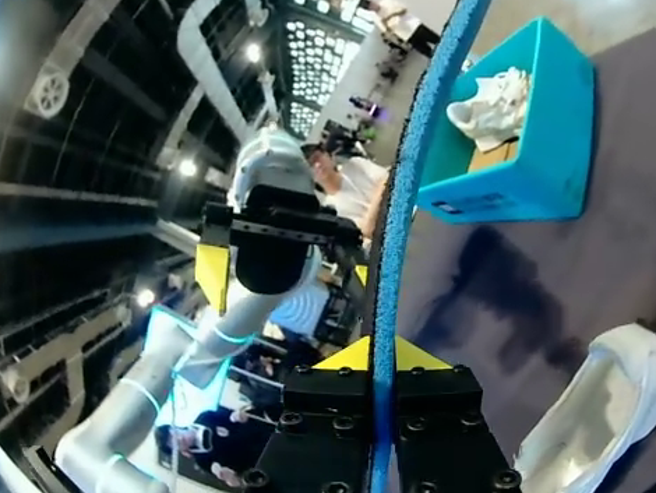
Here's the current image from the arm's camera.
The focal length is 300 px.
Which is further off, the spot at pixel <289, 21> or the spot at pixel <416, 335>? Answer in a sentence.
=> Seen from the camera, of the spot at pixel <289, 21> and the spot at pixel <416, 335> the further one is the spot at pixel <289, 21>.
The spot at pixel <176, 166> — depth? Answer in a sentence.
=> In camera coordinates, the spot at pixel <176, 166> has a depth of 19.3 ft.
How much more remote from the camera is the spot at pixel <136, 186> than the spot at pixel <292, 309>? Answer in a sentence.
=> Subtracting the depth of the spot at pixel <292, 309> from that of the spot at pixel <136, 186> gives 5.2 ft.
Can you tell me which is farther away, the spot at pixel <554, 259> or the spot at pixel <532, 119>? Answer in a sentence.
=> Of the pair the spot at pixel <554, 259> and the spot at pixel <532, 119>, the one farther out is the spot at pixel <554, 259>.
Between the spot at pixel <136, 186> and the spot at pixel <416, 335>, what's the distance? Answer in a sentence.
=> The segment joining the spot at pixel <136, 186> and the spot at pixel <416, 335> has a length of 20.4 ft.
